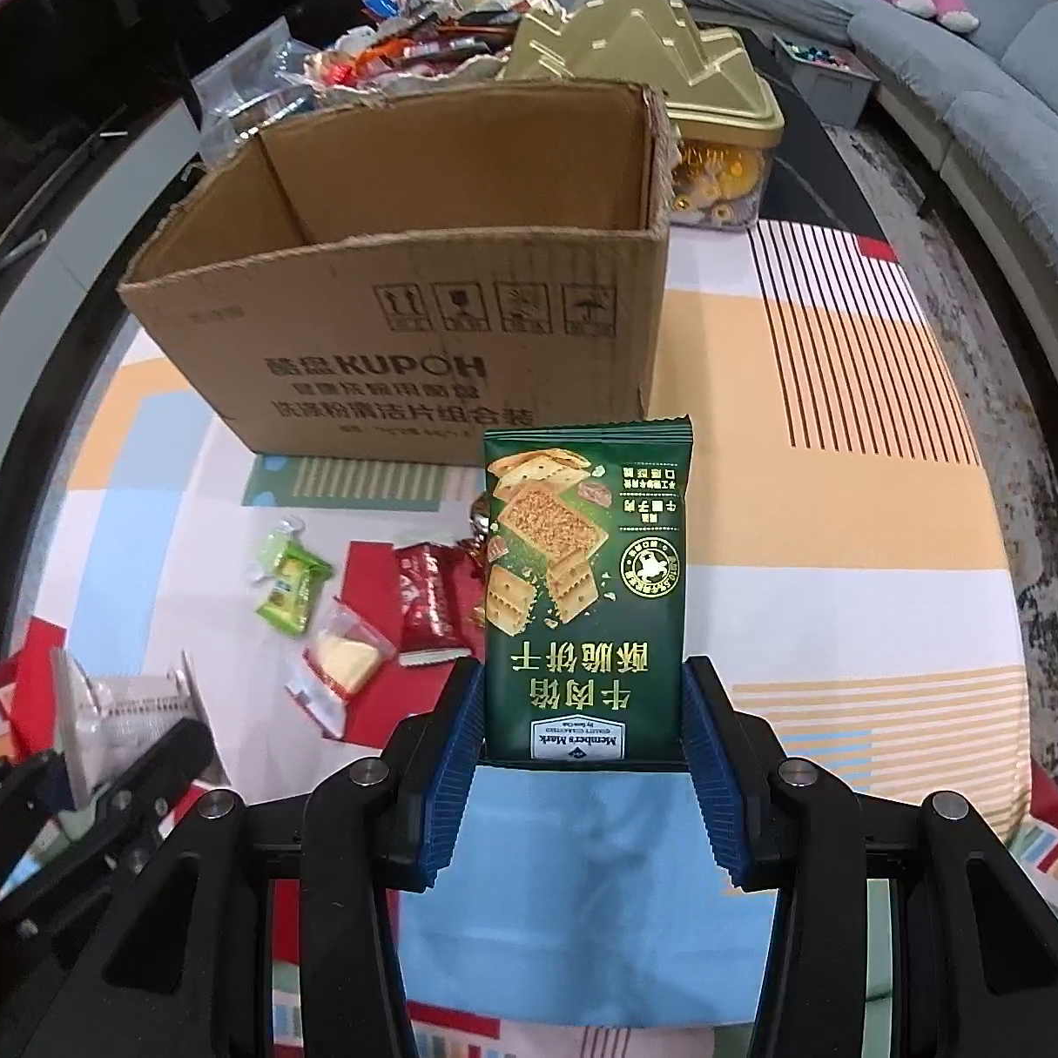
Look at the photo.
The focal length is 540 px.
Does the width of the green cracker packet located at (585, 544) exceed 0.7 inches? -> yes
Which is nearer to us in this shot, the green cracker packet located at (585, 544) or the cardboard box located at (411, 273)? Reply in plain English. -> Between the green cracker packet located at (585, 544) and the cardboard box located at (411, 273), the lens is nearest to the green cracker packet.
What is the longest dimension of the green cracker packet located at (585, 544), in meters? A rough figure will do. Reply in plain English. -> The estimated length of the green cracker packet located at (585, 544) is 0.08 meters.
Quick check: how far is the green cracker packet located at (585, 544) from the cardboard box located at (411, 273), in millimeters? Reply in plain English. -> The segment joining the green cracker packet located at (585, 544) and the cardboard box located at (411, 273) has a length of 107 millimeters.
